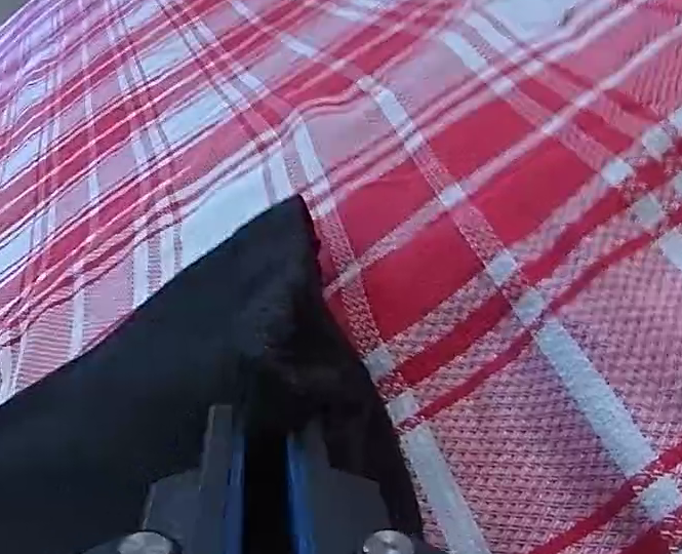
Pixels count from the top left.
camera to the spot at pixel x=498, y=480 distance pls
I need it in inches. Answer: around 4.9 in
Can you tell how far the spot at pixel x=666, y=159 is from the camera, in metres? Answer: around 0.143 m
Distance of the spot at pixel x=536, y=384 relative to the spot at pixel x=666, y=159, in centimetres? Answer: around 6.6 cm
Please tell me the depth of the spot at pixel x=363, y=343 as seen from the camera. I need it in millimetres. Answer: around 166 mm
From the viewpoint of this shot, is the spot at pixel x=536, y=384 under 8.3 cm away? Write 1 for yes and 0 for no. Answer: 0
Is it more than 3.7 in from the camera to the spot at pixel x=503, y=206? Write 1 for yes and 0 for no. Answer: 1
